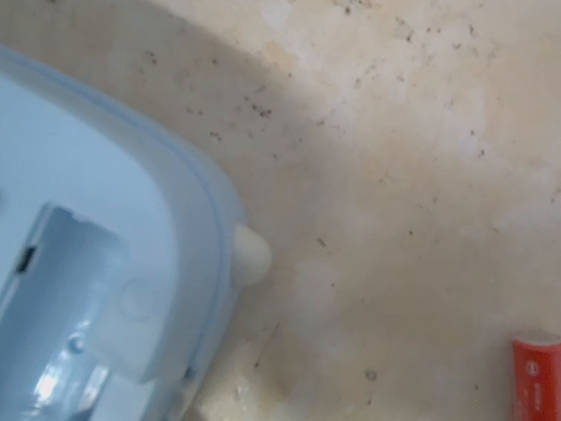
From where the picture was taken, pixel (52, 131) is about 9.6 cm away.
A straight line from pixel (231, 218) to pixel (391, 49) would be 5.6 cm long.
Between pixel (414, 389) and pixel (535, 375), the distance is 3.2 cm.
